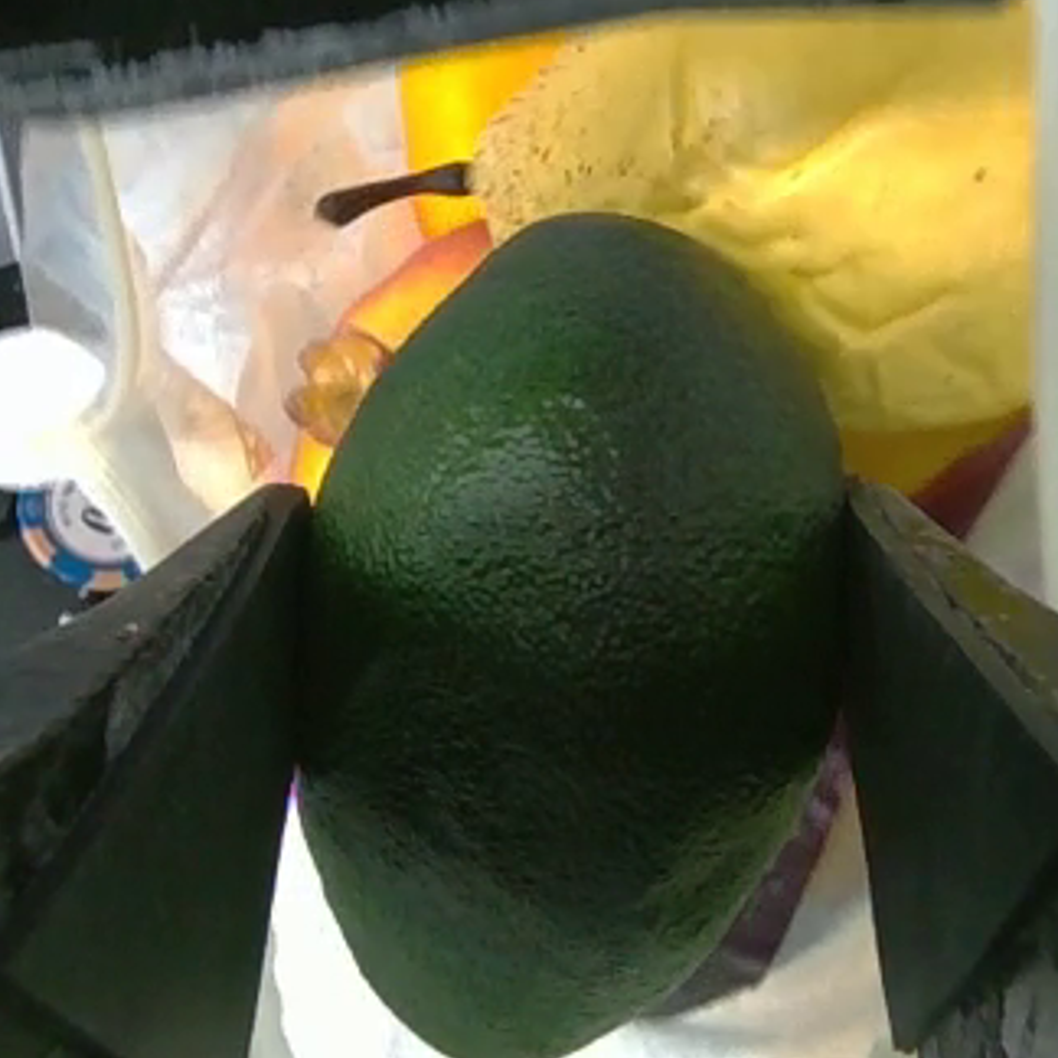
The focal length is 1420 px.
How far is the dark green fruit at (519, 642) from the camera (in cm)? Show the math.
Real size ≈ 4.9 cm
Opposite edges: (301, 637), (839, 650)
Size in pixels = √((839 − 301)² + (650 − 637)²) = 538 px
Distance from the camera = focal length × real size / size in pixels = 1420 × 4.9 / 538 = 12.9 cm
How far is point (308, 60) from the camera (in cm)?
8.8
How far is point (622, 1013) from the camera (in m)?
0.130
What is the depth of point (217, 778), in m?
0.106
